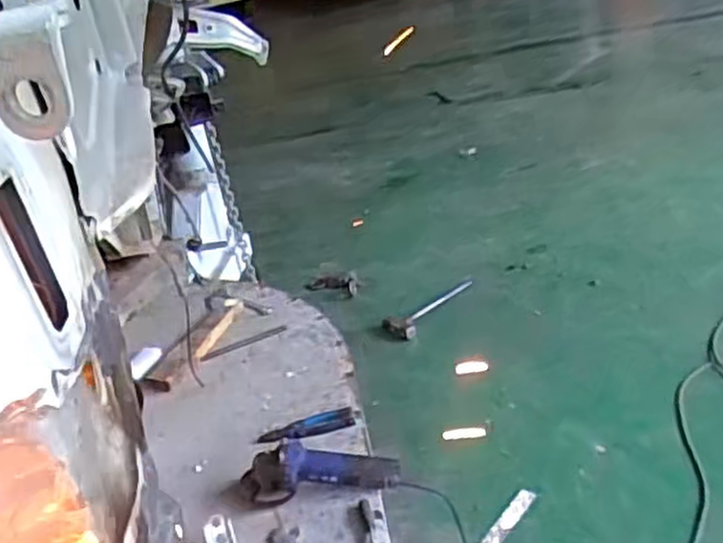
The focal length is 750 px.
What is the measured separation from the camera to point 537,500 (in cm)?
199.7

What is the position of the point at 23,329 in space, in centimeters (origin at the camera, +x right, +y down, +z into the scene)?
(-14.3, 2.5, 31.6)

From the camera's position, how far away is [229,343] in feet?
6.751

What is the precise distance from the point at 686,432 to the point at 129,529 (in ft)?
6.964

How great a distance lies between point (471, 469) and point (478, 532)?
18.7 centimetres

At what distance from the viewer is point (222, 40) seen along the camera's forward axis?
1.126 m

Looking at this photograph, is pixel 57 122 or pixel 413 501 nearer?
pixel 57 122

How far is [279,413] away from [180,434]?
0.221 metres

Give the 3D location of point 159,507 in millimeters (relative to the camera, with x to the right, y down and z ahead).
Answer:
(-125, 146, 463)

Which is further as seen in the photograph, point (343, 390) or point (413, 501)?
point (413, 501)

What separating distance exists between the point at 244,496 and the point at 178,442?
0.290 metres

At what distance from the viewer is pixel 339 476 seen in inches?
53.21

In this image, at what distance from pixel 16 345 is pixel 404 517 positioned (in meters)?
1.842

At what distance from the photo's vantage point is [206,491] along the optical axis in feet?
4.687

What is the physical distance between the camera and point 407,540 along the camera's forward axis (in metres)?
1.971

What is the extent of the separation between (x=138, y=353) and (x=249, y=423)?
457 millimetres

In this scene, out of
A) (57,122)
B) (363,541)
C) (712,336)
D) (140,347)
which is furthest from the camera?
(712,336)

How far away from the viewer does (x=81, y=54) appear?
516 millimetres

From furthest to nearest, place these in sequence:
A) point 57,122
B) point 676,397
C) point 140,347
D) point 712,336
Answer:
point 712,336 > point 676,397 > point 140,347 > point 57,122

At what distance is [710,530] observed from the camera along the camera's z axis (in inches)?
73.76

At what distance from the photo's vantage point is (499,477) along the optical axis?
2.117m

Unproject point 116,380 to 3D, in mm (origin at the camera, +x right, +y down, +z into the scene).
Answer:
(-143, 63, 436)

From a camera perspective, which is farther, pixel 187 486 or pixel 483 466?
pixel 483 466
